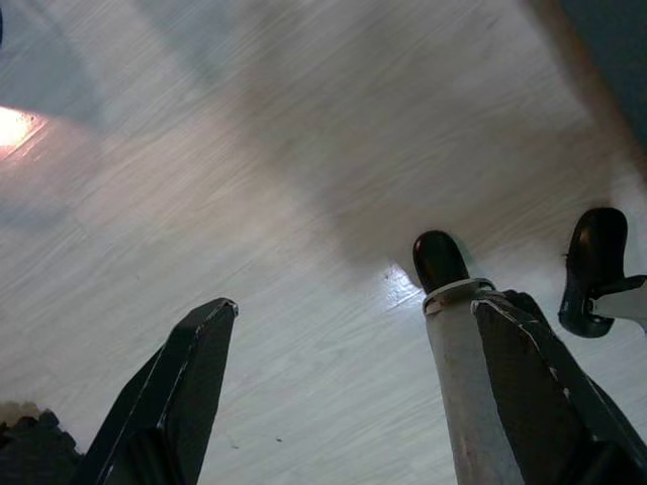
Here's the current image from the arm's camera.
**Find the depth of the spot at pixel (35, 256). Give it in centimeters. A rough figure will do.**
66 cm

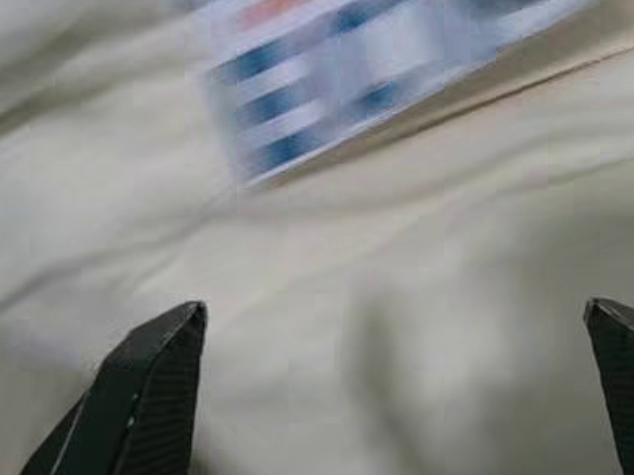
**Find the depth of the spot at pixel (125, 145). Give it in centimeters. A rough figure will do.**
20 cm

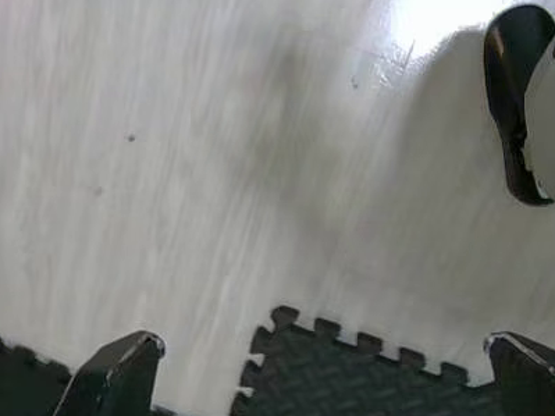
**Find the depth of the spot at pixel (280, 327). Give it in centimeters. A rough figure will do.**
63 cm

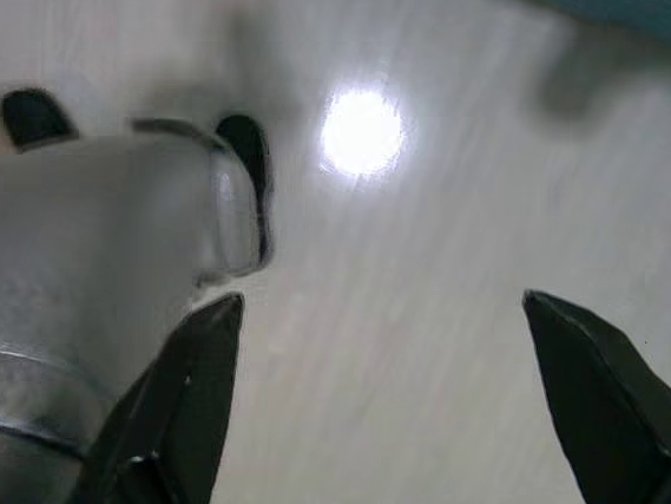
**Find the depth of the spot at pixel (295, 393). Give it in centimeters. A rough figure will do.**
63 cm

